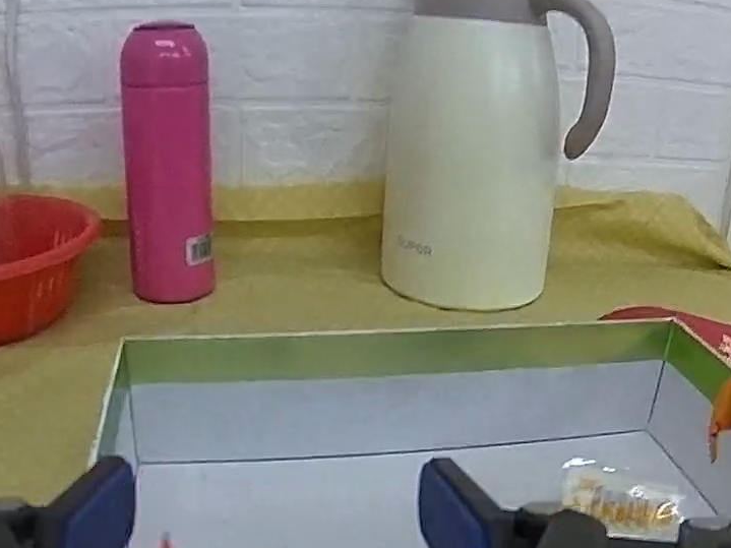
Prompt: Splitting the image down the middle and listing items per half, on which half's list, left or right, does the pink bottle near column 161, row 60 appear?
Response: left

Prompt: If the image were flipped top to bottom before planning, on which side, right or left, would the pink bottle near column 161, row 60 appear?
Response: left

